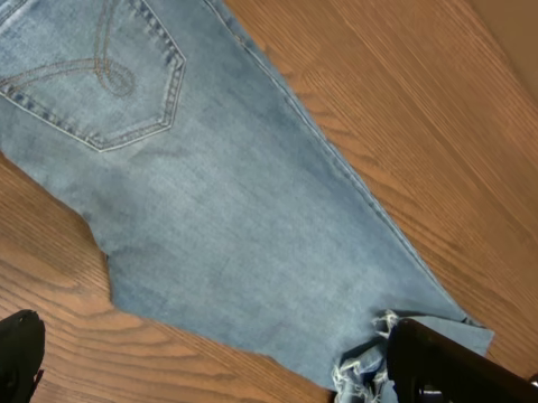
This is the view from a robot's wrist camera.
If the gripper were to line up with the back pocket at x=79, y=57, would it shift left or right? That's left.
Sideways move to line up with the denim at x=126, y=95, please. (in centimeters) Estimate: 8.0 centimeters left.
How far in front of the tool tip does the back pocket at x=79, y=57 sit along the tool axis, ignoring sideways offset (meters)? 0.247 meters ahead.
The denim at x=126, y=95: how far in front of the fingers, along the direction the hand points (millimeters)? 250 millimeters in the pointing direction.
